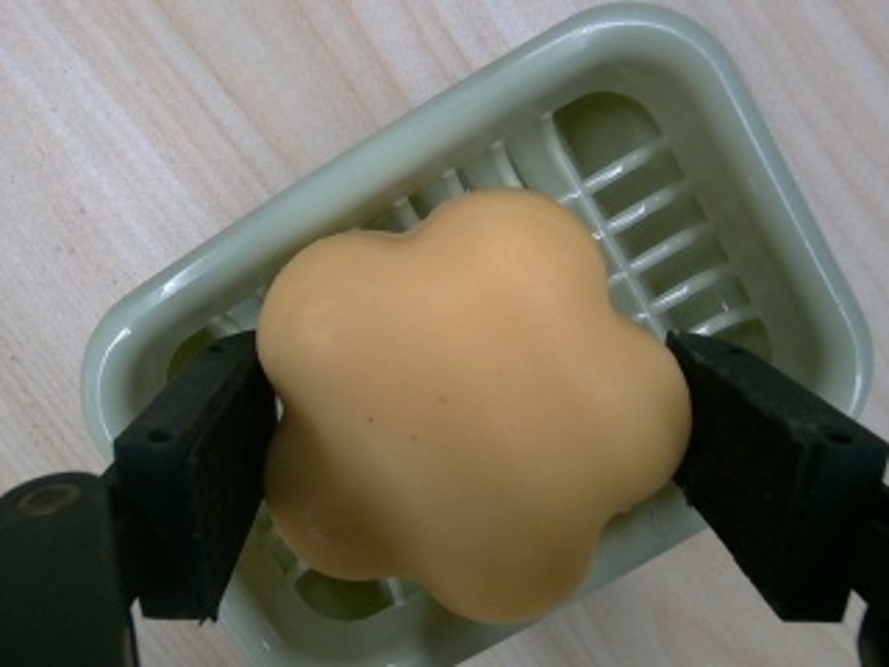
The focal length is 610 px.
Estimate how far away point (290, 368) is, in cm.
7.8
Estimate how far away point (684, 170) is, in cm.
10.9
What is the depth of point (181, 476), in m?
0.065
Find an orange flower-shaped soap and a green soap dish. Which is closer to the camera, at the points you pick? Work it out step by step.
Orange flower-shaped soap: pixel (484, 426), depth ≈ 7.5 cm
Green soap dish: pixel (607, 118), depth ≈ 11.2 cm
Comparison: 7.5 < 11.2
Closer: orange flower-shaped soap
